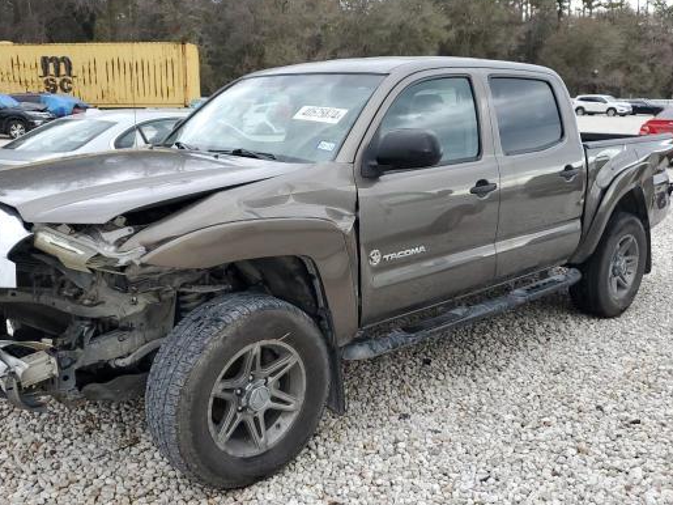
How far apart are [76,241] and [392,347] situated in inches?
65.1

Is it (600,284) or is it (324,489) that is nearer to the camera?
(324,489)

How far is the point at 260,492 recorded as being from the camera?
9.76 feet

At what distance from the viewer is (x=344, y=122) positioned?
11.0 feet

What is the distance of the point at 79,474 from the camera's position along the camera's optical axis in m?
3.08

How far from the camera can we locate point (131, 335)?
2.86 meters

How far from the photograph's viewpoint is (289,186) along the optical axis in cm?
295

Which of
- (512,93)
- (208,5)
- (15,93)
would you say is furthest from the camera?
(208,5)

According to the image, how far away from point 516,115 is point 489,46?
2314 inches

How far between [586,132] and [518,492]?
3.98m

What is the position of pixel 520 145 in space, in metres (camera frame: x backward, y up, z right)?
(-4.20, 0.66, 1.14)

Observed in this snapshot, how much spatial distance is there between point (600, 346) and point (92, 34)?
1629 inches

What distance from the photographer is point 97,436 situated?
3.39 metres

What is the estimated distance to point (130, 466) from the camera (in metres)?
3.13

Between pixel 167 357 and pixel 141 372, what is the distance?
482 millimetres

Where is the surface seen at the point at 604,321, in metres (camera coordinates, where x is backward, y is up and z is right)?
(-5.23, -0.53, 2.06)

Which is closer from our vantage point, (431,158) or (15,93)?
(431,158)

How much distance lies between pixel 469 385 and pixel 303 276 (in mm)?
1526

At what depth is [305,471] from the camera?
3.15 meters

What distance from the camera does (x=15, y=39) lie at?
35.6 metres

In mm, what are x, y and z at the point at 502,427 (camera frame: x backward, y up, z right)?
(-3604, -934, 886)

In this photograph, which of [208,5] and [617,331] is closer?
[617,331]

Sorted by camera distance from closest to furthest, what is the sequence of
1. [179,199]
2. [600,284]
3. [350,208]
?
[179,199], [350,208], [600,284]
